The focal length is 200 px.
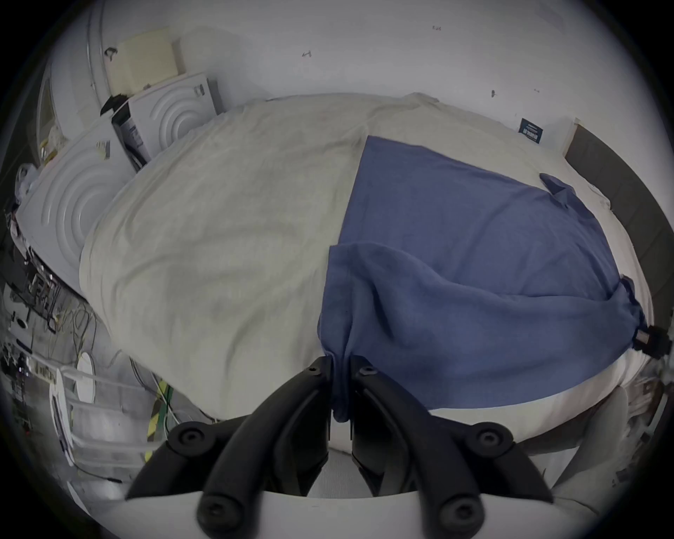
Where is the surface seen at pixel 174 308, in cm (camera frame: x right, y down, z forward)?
(-16.7, 4.0, 15.9)

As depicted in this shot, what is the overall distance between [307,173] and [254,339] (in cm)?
22.1

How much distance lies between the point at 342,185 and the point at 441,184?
138mm

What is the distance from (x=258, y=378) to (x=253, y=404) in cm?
2.2

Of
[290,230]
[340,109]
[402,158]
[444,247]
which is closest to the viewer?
[444,247]

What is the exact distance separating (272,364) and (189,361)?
0.280ft

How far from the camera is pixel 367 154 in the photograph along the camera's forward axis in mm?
277

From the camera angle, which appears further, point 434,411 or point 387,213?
point 387,213

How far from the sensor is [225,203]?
234 mm

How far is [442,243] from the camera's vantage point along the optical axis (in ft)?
0.599

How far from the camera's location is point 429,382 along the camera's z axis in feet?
0.385

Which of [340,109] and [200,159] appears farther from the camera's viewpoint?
[340,109]

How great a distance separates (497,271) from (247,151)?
44.5cm

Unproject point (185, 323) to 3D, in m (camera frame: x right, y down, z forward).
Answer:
(-0.147, 0.052, 0.152)

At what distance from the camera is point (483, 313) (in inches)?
5.43

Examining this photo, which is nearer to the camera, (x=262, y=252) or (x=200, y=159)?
(x=262, y=252)

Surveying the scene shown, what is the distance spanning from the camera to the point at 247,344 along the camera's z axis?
0.472 feet

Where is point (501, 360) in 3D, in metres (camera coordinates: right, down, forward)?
(0.136, 0.075, 0.117)

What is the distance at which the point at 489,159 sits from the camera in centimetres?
31.9

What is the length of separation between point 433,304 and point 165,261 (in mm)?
296

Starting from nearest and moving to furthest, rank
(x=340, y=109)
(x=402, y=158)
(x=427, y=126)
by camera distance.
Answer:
(x=402, y=158) → (x=427, y=126) → (x=340, y=109)

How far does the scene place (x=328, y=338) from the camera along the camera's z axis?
125 mm

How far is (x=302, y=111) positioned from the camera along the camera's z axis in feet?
1.596
